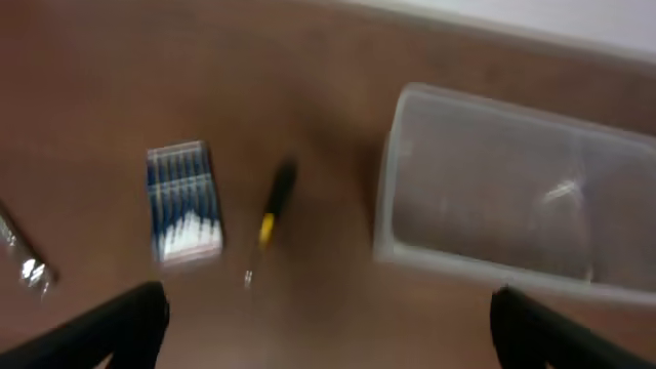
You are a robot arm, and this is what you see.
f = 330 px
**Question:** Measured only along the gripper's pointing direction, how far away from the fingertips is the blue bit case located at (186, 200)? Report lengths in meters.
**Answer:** About 0.262 m

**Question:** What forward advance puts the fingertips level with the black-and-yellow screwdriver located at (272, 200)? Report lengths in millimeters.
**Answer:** About 279 mm

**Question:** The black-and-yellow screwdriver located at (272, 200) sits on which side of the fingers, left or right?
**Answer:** Left

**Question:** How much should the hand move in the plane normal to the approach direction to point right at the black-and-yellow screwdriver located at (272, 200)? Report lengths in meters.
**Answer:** Left by 0.070 m, down by 0.120 m

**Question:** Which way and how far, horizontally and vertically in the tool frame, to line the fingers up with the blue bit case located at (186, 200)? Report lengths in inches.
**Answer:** Left by 6.5 in, down by 4.4 in

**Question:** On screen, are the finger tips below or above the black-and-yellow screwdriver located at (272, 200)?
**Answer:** Below

